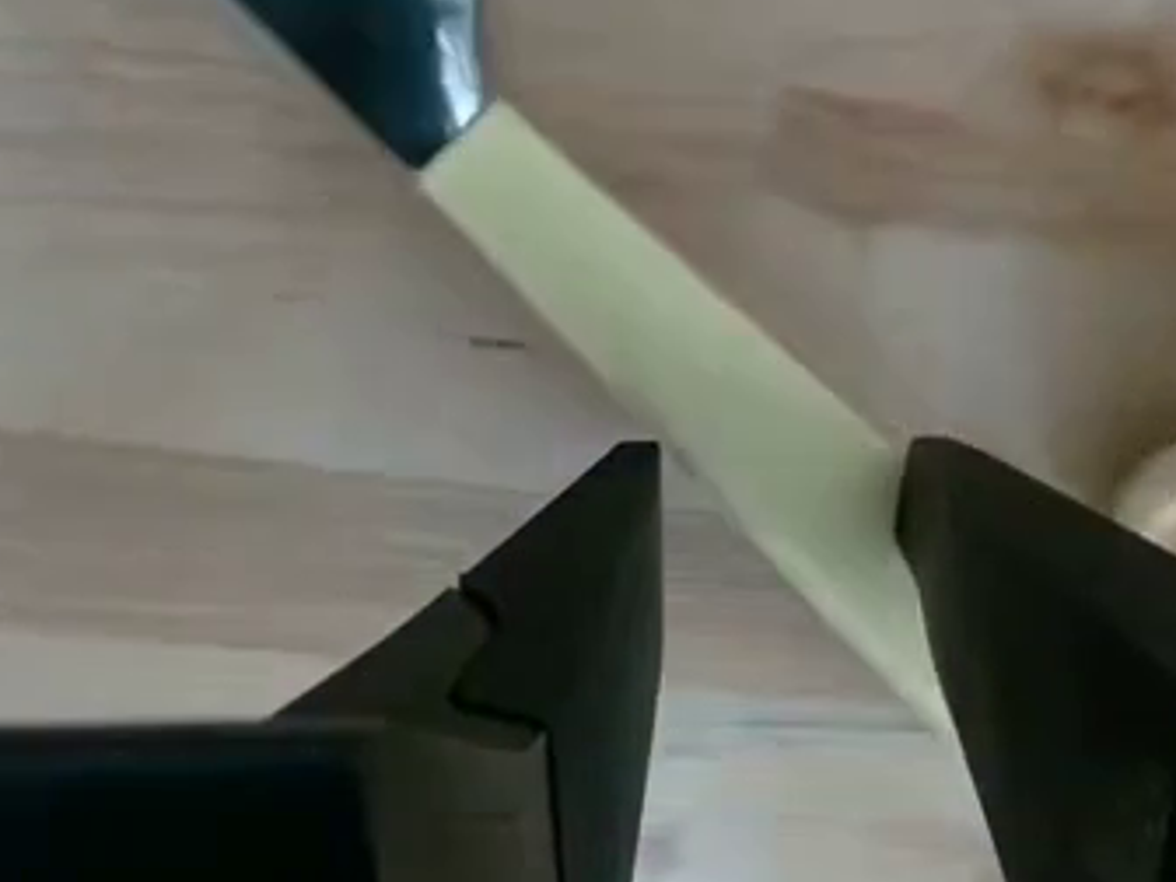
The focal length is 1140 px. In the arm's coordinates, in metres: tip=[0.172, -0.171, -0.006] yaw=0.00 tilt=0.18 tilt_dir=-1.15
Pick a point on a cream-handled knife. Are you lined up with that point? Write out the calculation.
Cream-handled knife: pixel (684, 369)
Going straight down, the gripper lands at: (779, 474)
Offset right in the image ≈ -0.009 m
Offset up in the image ≈ 0.013 m
Image right, in the arm's axes = (cos(yaw), sin(yaw)) = (cos(0.00), sin(0.00)) = (1.000, 0.000)
Image up, in the arm's axes = (-sin(yaw), cos(yaw)) = (0.000, 1.000)
Move = offset right * image right + offset up * image up = -0.009 * (1.000, 0.000) + 0.013 * (0.000, 1.000) = (-0.009, 0.013) m
New position = tip + move = (0.172, -0.171) + (-0.009, 0.013) = (0.163, -0.158) m
Distance to move = sqrt((-0.009)^2 + 0.013^2) = 0.016 m
Lined up (within 0.02 m)? 0.016 < 0.02, so yes
